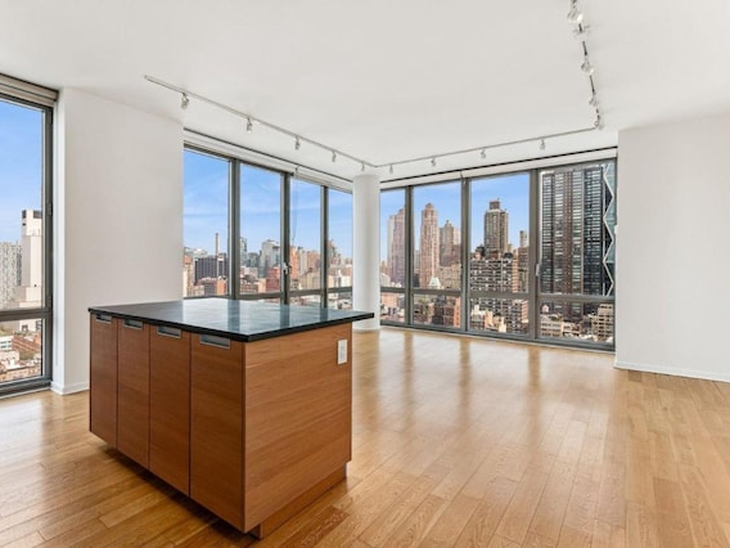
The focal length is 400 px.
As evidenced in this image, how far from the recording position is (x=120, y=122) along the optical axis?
3977 millimetres

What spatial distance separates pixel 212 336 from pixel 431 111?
11.5 ft

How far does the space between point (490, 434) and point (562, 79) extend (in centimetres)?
300

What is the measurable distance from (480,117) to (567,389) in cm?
295

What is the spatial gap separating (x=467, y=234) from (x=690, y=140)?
3.18 meters

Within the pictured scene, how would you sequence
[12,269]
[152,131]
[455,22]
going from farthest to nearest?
1. [152,131]
2. [12,269]
3. [455,22]

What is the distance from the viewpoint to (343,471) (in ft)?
7.36

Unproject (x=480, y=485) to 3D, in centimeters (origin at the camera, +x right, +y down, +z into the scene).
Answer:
(62, 115, 221)

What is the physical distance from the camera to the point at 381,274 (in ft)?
26.7

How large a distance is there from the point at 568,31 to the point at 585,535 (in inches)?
120

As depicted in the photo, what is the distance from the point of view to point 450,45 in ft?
9.86

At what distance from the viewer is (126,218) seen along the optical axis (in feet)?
13.3

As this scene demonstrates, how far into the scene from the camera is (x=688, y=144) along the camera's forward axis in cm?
451

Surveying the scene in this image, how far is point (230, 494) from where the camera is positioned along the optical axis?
169 centimetres

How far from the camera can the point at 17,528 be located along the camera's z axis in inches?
69.3

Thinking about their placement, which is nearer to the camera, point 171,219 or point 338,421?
point 338,421

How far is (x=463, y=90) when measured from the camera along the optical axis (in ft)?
12.4

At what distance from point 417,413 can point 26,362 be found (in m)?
3.63

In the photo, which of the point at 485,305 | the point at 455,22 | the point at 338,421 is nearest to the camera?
the point at 338,421

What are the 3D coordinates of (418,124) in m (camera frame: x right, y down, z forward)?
(0.61, -1.73, 4.69)

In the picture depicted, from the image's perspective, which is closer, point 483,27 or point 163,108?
point 483,27

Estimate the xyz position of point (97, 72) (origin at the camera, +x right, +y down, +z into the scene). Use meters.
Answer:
(-2.26, -1.69, 3.33)

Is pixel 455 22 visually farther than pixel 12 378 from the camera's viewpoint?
No
